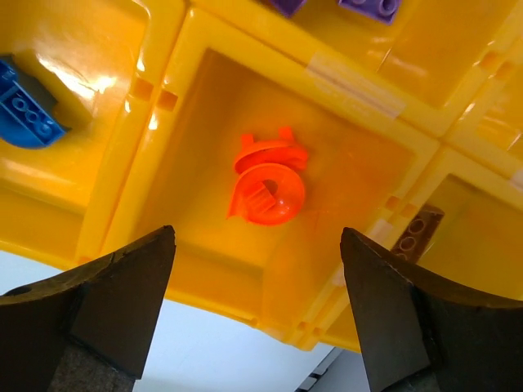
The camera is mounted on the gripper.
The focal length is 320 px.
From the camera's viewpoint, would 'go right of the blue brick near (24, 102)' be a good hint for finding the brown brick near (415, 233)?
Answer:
Yes.
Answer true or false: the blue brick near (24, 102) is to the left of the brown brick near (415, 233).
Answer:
True.
